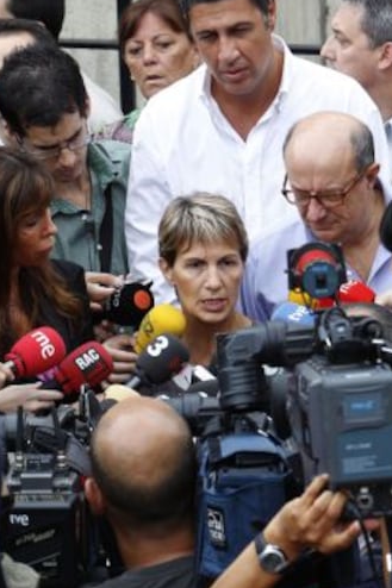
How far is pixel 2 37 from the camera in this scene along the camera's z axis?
1394cm

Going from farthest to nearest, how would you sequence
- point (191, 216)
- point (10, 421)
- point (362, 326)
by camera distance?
point (191, 216) → point (10, 421) → point (362, 326)

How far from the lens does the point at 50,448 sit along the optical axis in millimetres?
9603

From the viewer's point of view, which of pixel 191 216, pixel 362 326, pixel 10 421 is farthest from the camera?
pixel 191 216

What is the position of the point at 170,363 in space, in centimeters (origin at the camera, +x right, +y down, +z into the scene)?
(-7, 19, 1052)

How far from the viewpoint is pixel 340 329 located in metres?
8.18

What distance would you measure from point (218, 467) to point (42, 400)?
1769 mm

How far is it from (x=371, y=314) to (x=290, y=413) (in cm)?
68

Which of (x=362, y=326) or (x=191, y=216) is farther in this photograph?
(x=191, y=216)

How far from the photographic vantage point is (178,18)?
14.7 metres

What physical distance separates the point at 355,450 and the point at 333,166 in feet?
12.5

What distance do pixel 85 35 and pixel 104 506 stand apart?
10049 mm

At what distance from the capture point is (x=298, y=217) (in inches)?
476

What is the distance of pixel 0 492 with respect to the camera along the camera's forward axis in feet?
27.8

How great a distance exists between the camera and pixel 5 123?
12.5 m

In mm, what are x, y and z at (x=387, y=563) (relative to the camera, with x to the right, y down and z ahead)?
(419, 589, 8532)

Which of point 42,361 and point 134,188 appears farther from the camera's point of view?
point 134,188

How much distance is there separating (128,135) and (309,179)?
2538 millimetres

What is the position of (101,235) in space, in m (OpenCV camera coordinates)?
(-0.31, -0.19, 12.76)

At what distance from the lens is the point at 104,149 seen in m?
12.9

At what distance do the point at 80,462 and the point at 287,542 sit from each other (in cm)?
142

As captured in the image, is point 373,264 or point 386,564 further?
point 373,264

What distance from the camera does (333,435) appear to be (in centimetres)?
788
